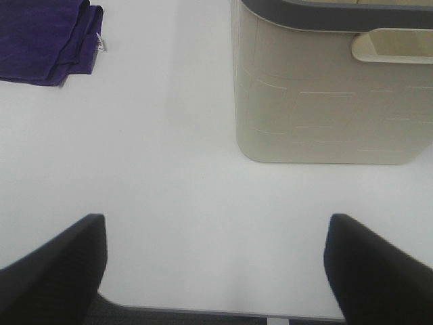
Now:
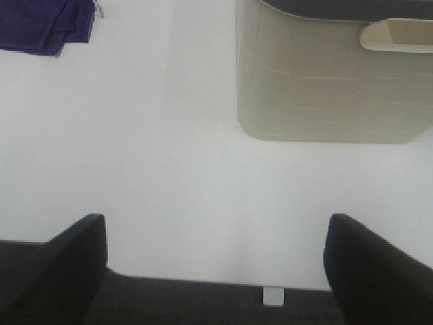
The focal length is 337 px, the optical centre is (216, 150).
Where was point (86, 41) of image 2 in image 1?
[90, 73]
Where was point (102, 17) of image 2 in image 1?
[105, 50]
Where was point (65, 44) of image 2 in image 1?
[69, 75]
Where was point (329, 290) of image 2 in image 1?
[338, 315]
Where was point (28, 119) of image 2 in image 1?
[28, 145]
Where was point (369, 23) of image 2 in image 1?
[359, 33]
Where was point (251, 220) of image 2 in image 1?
[253, 242]
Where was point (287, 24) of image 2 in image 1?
[282, 37]
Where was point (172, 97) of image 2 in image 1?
[171, 123]
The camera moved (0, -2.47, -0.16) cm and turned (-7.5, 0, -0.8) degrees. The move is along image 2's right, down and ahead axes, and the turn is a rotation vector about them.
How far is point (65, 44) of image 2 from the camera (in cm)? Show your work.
Same point in image 1: (69, 75)
Lens distortion: small
Corrected for the turn = (69, 75) rotated by (7.5, 0, 0.8) degrees = (65, 25)
Disparity in y = 25 - 44 = -19 px
Pixels from centre = 25 - 150 = -125 px
Depth = (focal length * move down - pixels from centre * move ahead) / disparity = (337 * (-2.47) - (-125) * (-0.16)) / (-19) = (-832.39 - 20) / (-19) = -852.39 / (-19) = 44.9 cm
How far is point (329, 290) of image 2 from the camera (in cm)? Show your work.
Same point in image 1: (338, 315)
Lens distortion: small
Corrected for the turn = (338, 315) rotated by (7.5, 0, 0.8) degrees = (330, 265)
Disparity in y = 265 - 290 = -25 px
Pixels from centre = 265 - 150 = 115 px
Depth = (focal length * move down - pixels from centre * move ahead) / disparity = (337 * (-2.47) - 115 * (-0.16)) / (-25) = (-832.39 - (-18.4)) / (-25) = -813.99 / (-25) = 32.6 cm
